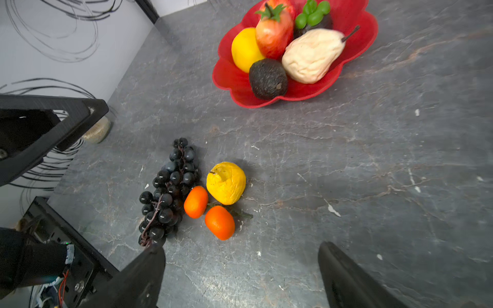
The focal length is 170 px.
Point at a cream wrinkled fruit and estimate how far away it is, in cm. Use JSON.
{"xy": [310, 55], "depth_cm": 22.7}
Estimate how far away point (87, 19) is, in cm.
56.0
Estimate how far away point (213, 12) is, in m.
0.517
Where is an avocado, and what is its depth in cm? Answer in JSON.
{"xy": [267, 77], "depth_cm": 24.6}
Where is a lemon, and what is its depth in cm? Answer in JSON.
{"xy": [226, 179], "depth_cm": 22.4}
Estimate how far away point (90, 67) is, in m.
0.580
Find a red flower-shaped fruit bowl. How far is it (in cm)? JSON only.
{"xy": [348, 13], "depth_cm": 26.6}
